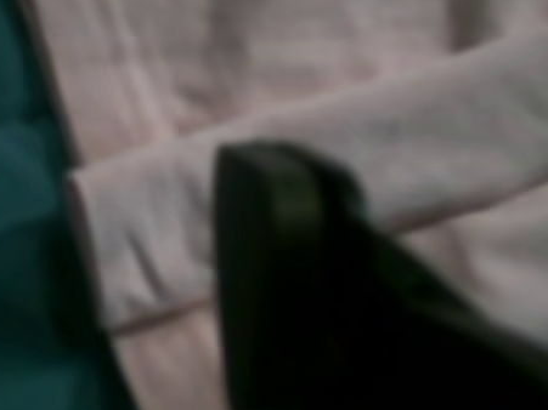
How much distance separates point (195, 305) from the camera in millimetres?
177

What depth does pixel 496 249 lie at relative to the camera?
0.670ft

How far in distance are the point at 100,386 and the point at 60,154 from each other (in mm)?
66

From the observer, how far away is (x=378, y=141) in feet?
0.644

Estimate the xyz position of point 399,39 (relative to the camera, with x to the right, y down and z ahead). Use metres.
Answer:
(0.037, -0.052, 0.226)

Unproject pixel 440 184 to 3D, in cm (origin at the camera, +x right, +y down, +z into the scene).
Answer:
(4.4, -0.5, 20.1)

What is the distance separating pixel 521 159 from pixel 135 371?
0.128 m

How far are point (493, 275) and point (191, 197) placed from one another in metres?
0.088

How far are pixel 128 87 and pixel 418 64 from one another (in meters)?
0.092

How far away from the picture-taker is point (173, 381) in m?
0.166

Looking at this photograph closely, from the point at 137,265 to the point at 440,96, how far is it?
101mm

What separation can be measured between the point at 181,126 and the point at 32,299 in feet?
0.219

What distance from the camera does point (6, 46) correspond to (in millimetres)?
183

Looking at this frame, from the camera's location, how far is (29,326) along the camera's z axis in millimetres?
169

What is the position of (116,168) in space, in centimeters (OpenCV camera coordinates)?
(-4.2, -1.0, 17.0)

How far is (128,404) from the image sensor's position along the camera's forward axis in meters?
0.173

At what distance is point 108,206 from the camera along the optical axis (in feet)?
0.538

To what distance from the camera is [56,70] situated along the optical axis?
0.187m
